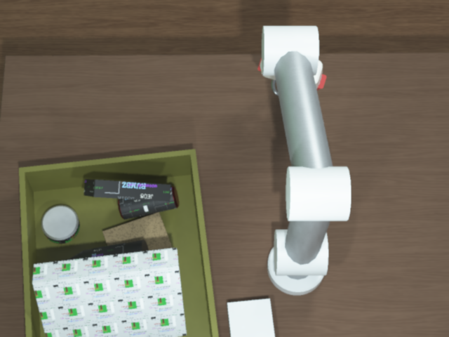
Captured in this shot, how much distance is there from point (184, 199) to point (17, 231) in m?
0.396

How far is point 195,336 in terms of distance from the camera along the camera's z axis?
2.065 m

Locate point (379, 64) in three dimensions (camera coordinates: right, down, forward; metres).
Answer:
(0.394, -0.264, 2.354)

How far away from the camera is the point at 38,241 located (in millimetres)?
2145

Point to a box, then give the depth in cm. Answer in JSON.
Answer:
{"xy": [127, 190], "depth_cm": 198.7}

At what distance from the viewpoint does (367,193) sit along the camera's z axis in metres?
2.213

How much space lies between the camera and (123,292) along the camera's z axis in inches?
74.28

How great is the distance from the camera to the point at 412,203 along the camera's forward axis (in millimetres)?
2205

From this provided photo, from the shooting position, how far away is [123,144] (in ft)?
7.386

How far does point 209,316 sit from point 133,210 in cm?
30.4

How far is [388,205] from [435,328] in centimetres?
30.7

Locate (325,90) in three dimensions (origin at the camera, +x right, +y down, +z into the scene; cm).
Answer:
(25.3, -19.6, 232.1)

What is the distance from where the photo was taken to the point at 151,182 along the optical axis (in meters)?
2.210

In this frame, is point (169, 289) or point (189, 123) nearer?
point (169, 289)

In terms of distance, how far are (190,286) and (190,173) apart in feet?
0.907

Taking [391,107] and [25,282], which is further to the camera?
[391,107]

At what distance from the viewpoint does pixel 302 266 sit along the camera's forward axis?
1990 mm

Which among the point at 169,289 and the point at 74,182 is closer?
the point at 169,289
